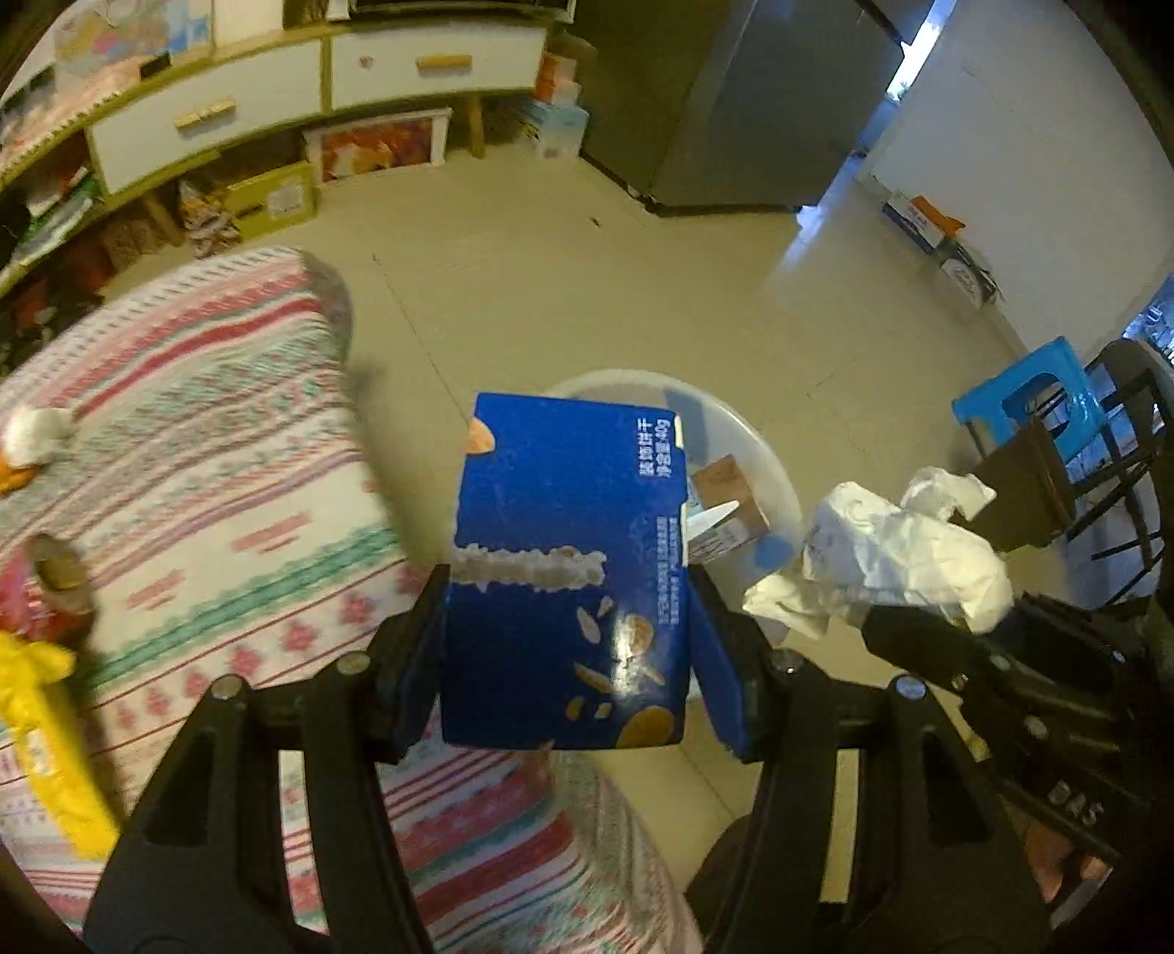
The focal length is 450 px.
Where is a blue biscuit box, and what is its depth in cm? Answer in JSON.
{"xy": [564, 614], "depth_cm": 9.7}
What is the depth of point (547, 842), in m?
0.132
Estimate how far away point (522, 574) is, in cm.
9.9
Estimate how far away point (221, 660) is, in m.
0.130
